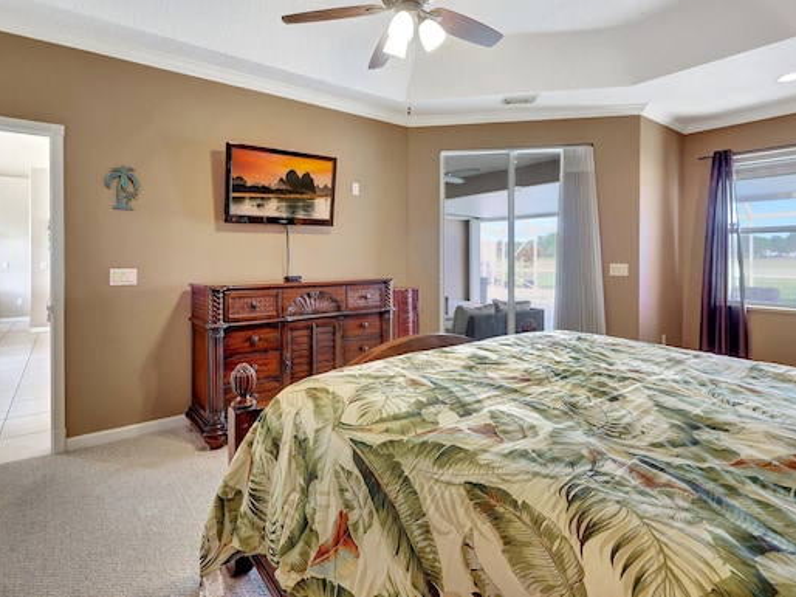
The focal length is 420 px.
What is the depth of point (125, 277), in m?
3.121
